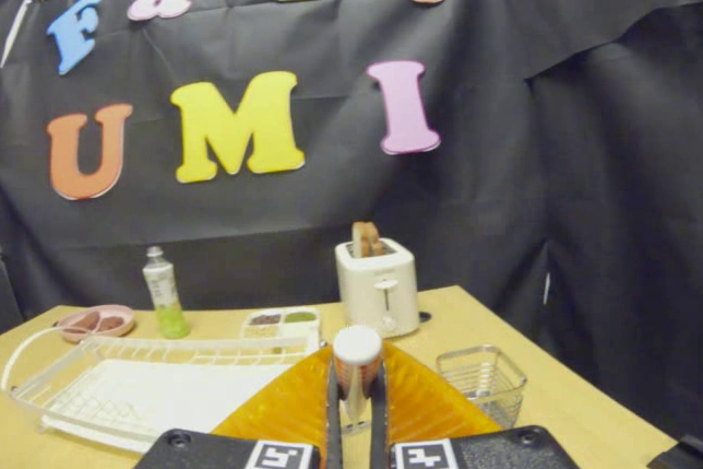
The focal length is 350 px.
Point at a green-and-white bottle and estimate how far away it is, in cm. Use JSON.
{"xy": [162, 294], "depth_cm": 59.6}
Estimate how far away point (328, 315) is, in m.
0.715
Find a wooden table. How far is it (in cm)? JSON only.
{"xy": [590, 429], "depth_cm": 23.3}
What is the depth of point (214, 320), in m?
0.707
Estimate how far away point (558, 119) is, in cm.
85.6
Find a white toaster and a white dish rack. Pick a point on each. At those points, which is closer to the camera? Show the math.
White toaster: at (377, 286), depth ≈ 57.2 cm
White dish rack: at (141, 390), depth ≈ 35.7 cm
Depths: 35.7 < 57.2
Closer: white dish rack
